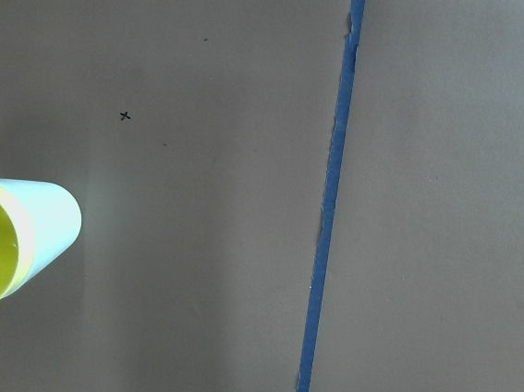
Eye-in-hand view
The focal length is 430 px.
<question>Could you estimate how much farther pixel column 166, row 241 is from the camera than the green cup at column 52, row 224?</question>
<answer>Pixel column 166, row 241 is farther by 0.062 m.</answer>
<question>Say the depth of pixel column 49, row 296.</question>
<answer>Its depth is about 0.346 m.</answer>
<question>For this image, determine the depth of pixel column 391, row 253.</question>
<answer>The camera is 0.334 m from pixel column 391, row 253.</answer>
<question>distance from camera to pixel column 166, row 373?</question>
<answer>The depth is 0.350 m.</answer>
